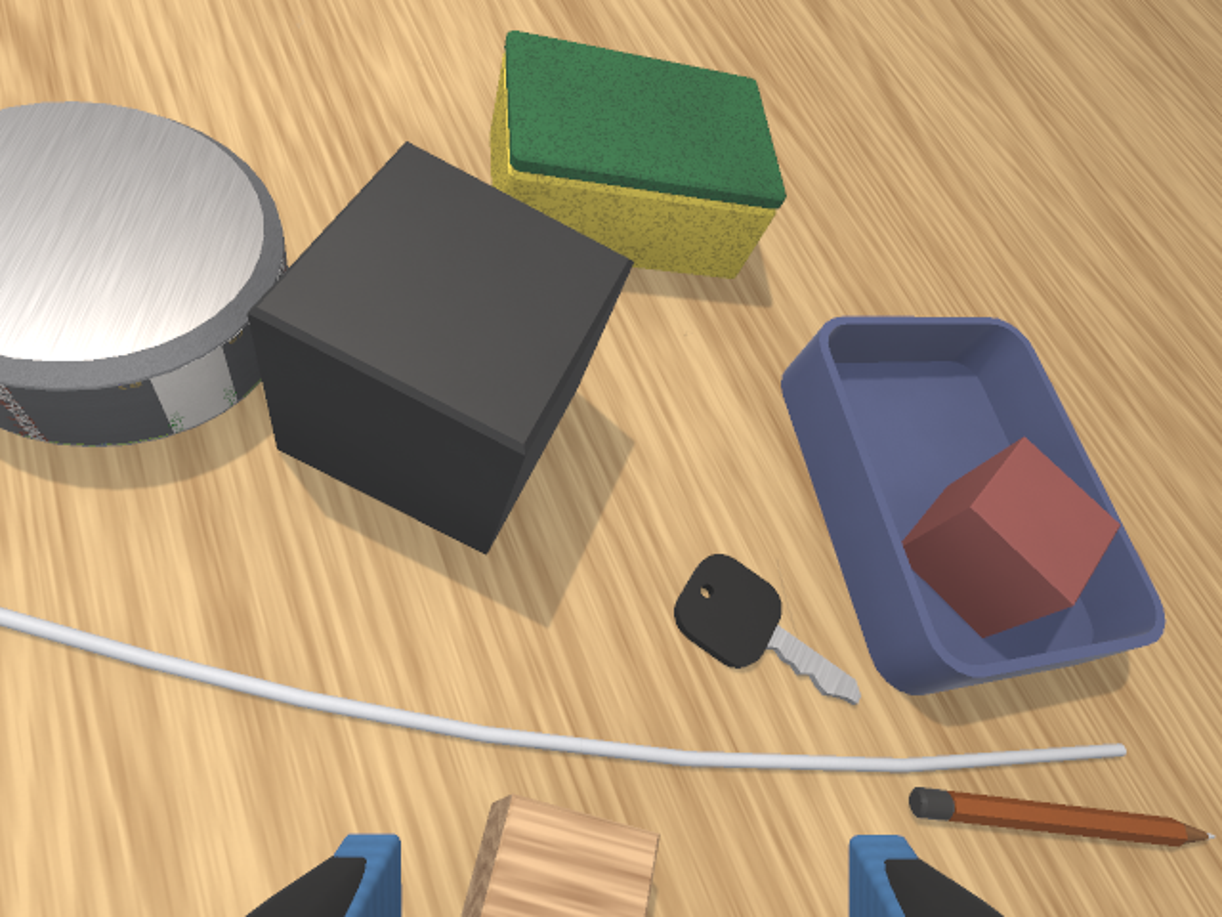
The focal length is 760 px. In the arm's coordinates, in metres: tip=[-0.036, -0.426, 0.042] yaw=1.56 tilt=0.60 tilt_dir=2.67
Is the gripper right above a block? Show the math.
Block: pixel (560, 864)
Spot straight below the gripper: (553, 887)
Offset right in the image ≈ 0.002 m
Offset up in the image ≈ 0.003 m
Image right, in the arm's axes = (cos(yaw), sin(yaw)) = (cos(1.56), sin(1.56)) = (0.011, 1.000)
Image up, in the arm's axes = (-sin(yaw), cos(yaw)) = (-1.000, 0.011)
Move = offset right × image right + offset up × image up = 0.002 × (0.011, 1.000) + 0.003 × (-1.000, 0.011) = (-0.003, 0.002) m
New position = tip + move = (-0.036, -0.426) + (-0.003, 0.002) = (-0.039, -0.424) m
Length of the move = √((-0.003)² + 0.002²) = 0.004 m
Lined up (within 0.02 m)? 0.004 < 0.02, so yes
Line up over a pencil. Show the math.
Pencil: pixel (1051, 818)
Spot straight below the gripper: (553, 887)
Offset right in the image ≈ 0.141 m
Offset up in the image ≈ 0.015 m
Image right, in the arm's axes = (cos(yaw), sin(yaw)) = (cos(1.56), sin(1.56)) = (0.011, 1.000)
Image up, in the arm's axes = (-sin(yaw), cos(yaw)) = (-1.000, 0.011)
Move = offset right × image right + offset up × image up = 0.141 × (0.011, 1.000) + 0.015 × (-1.000, 0.011) = (-0.013, 0.141) m
New position = tip + move = (-0.036, -0.426) + (-0.013, 0.141) = (-0.049, -0.285) m
Length of the move = √((-0.013)² + 0.141²) = 0.142 m
Lined up before the move (within 0.02 m)? 0.142 ≥ 0.02, so no
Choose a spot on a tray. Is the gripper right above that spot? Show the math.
Tray: pixel (923, 446)
Spot straight below the gripper: (553, 887)
Offset right in the image ≈ 0.130 m
Offset up in the image ≈ 0.128 m
Image right, in the arm's axes = (cos(yaw), sin(yaw)) = (cos(1.56), sin(1.56)) = (0.011, 1.000)
Image up, in the arm's axes = (-sin(yaw), cos(yaw)) = (-1.000, 0.011)
Move = offset right × image right + offset up × image up = 0.130 × (0.011, 1.000) + 0.128 × (-1.000, 0.011) = (-0.127, 0.131) m
New position = tip + move = (-0.036, -0.426) + (-0.127, 0.131) = (-0.163, -0.295) m
Length of the move = √((-0.127)² + 0.131²) = 0.182 m
Lined up (within 0.02 m)? 0.182 ≥ 0.02, so no
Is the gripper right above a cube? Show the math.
Cube: pixel (432, 342)
Spot straight below the gripper: (553, 887)
Offset right in the image ≈ -0.035 m
Offset up in the image ≈ 0.098 m
Image right, in the arm's axes = (cos(yaw), sin(yaw)) = (cos(1.56), sin(1.56)) = (0.011, 1.000)
Image up, in the arm's axes = (-sin(yaw), cos(yaw)) = (-1.000, 0.011)
Move = offset right × image right + offset up × image up = -0.035 × (0.011, 1.000) + 0.098 × (-1.000, 0.011) = (-0.098, -0.034) m
New position = tip + move = (-0.036, -0.426) + (-0.098, -0.034) = (-0.134, -0.460) m
Length of the move = √((-0.098)² + (-0.034)²) = 0.104 m
Lined up (within 0.02 m)? 0.104 ≥ 0.02, so no
